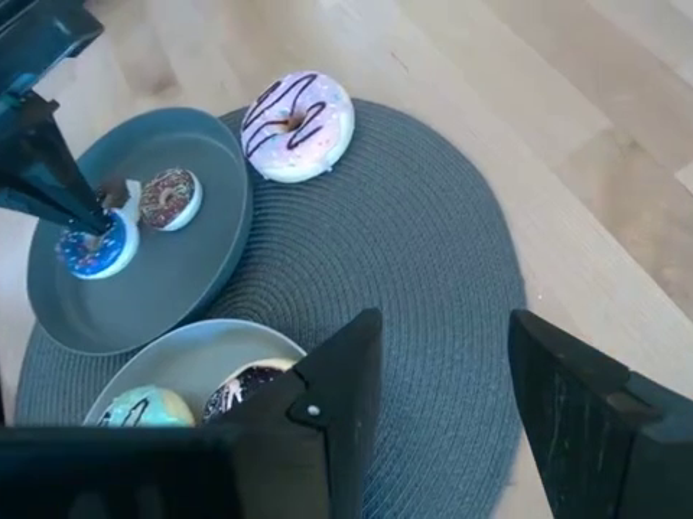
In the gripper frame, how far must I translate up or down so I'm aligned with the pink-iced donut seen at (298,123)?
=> up 3.1 centimeters
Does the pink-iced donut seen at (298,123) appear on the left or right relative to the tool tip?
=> left
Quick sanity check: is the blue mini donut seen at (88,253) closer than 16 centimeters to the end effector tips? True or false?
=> false
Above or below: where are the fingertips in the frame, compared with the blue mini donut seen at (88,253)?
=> below
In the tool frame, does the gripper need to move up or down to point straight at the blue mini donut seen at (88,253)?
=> down
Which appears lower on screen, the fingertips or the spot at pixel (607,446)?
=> the spot at pixel (607,446)
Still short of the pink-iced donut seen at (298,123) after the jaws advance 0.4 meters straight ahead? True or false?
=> false
